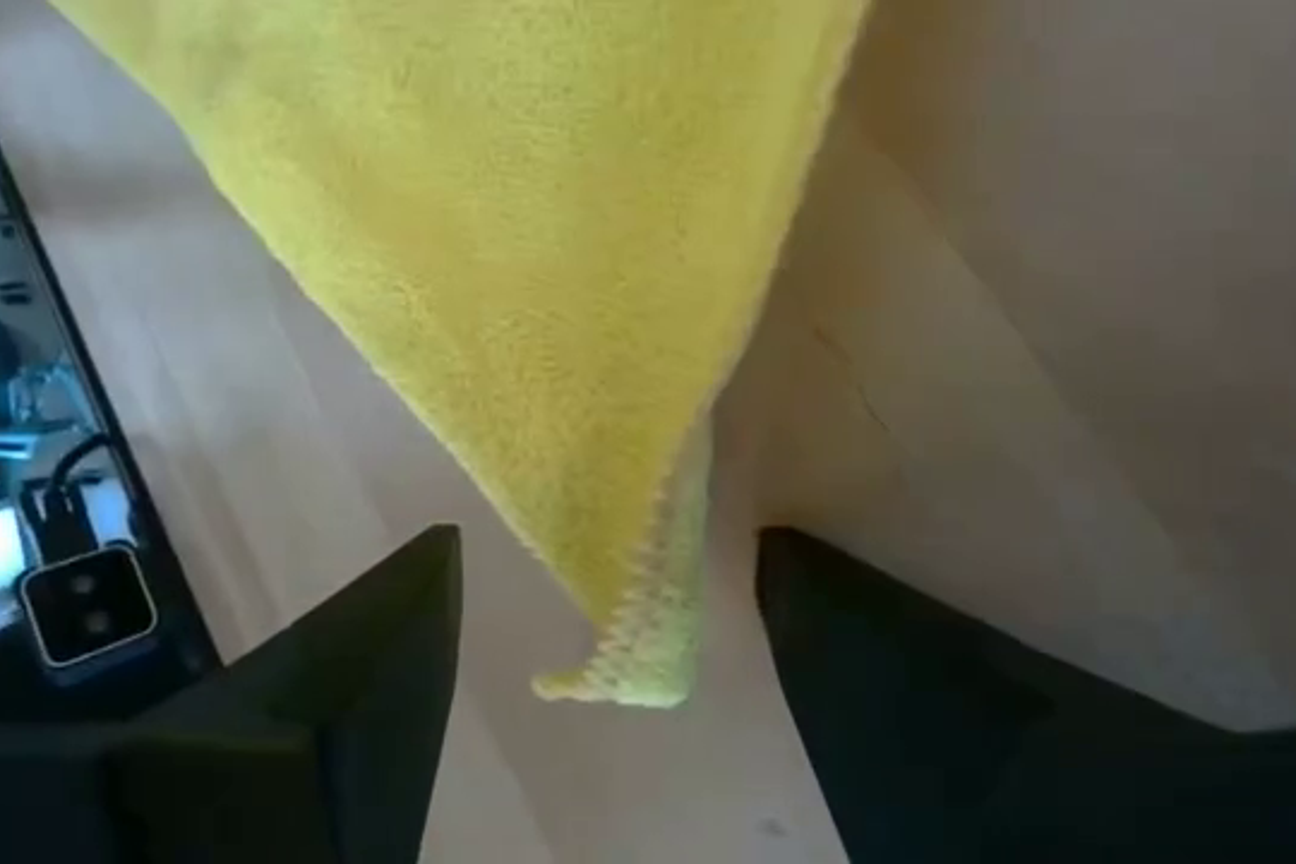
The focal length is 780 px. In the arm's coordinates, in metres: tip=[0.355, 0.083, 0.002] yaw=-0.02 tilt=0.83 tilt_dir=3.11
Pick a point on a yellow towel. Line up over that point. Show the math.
Yellow towel: at (507, 166)
Going straight down, the gripper lands at: (647, 551)
Offset right in the image ≈ -0.033 m
Offset up in the image ≈ 0.051 m
Image right, in the arm's axes = (cos(yaw), sin(yaw)) = (cos(-0.02), sin(-0.02)) = (1.000, -0.020)
Image up, in the arm's axes = (-sin(yaw), cos(yaw)) = (0.020, 1.000)
Move = offset right * image right + offset up * image up = -0.033 * (1.000, -0.020) + 0.051 * (0.020, 1.000) = (-0.032, 0.052) m
Goal = tip + move = (0.355, 0.083) + (-0.032, 0.052) = (0.323, 0.135) m
Distance to move = sqrt((-0.032)^2 + 0.052^2) = 0.061 m
Already lined up (within 0.02 m)? 0.061 >= 0.02, so no
